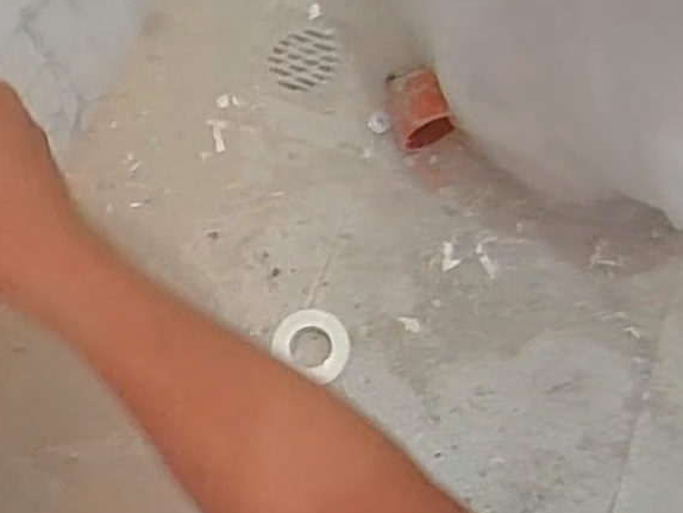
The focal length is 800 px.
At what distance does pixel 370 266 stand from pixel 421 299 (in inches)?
2.23

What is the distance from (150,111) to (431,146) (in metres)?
0.280

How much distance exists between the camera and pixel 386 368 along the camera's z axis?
704mm

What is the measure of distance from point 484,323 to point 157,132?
1.202ft

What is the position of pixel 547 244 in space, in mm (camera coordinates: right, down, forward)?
(190, -11, 727)

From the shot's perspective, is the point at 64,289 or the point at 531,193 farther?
the point at 531,193

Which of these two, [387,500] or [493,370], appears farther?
[493,370]

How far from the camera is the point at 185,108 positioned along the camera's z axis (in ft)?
2.612

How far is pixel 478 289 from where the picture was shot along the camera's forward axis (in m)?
0.718

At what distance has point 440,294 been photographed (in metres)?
0.720

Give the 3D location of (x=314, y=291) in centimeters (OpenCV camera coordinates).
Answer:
(-2.5, 3.2, 73.4)

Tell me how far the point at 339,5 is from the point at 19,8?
0.313 meters

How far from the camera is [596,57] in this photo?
460mm

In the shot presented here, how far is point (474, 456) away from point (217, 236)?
0.310 m

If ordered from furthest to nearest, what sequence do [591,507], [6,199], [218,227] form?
[218,227]
[591,507]
[6,199]

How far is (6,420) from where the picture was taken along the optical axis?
27.76 inches

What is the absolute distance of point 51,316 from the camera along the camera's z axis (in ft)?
1.158

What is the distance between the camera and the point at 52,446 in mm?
696

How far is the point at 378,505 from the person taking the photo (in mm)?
358

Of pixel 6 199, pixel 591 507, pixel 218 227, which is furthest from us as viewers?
pixel 218 227

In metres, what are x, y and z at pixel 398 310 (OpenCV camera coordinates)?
(0.051, 0.049, 0.722)

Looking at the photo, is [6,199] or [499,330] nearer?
[6,199]

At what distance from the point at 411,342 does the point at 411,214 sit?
11.8cm
